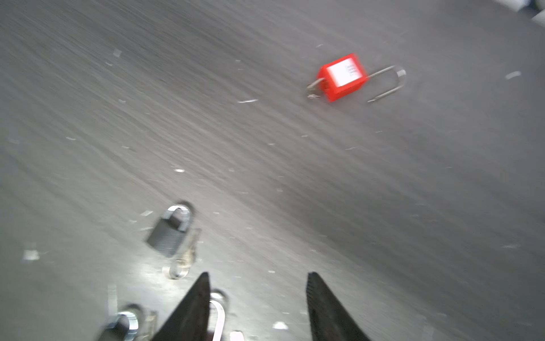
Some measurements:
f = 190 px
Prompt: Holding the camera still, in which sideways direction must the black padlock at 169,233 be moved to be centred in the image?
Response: right

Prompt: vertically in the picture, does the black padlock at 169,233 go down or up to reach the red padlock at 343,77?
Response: up

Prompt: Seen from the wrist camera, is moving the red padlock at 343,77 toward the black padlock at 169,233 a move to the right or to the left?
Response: left

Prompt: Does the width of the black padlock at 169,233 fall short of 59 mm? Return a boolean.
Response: true

